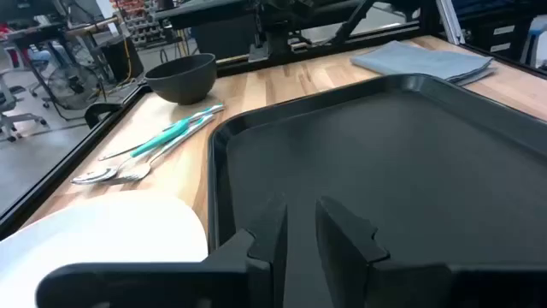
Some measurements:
Give me the direct distance from the surface at x=400, y=243 to the surface at x=26, y=203. Answer in millimetres. Tell me briefly.

roughly 479 millimetres

how far away is the surface at x=26, y=203 from the camera in this shot
Answer in millimetres. Tell me briefly.

Depth: 382 millimetres.

Kindly provide the distance between the surface at x=241, y=152 and the surface at x=481, y=191. Answer in millimetres. Tell me briefly.

Somewhere around 283 millimetres.

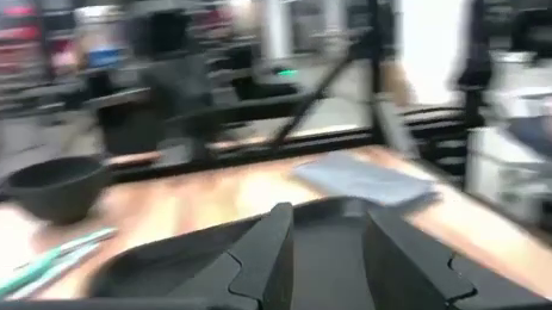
Give me the direct distance from the surface at x=248, y=260 to the surface at x=380, y=187. Answer in millimetres. Tell me briefly.

roughly 525 millimetres

how far away is the surface at x=392, y=137 from the camera in this shot
Answer in millimetres. Tell me briefly.

Depth: 750 millimetres.

Kindly provide the distance between the surface at x=163, y=32 and the surface at x=316, y=204. Answer in millimetres. Tell me briefly.

Somewhere around 286 millimetres.

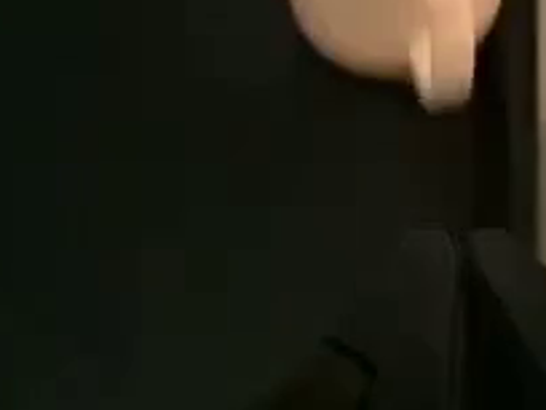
Give me the direct distance from the surface at x=523, y=84 to the surface at x=531, y=121. Answer in millimetres. Tell me briefly.

roughly 16 millimetres

how far away is the surface at x=215, y=14 from the camera in this shot
Answer in millimetres. Tell me briefly.

Depth: 357 millimetres.

Kindly provide the distance between the surface at x=236, y=263 and the surface at x=215, y=14. Answer in millimetres. Tell me briefly.

Somewhere around 114 millimetres.

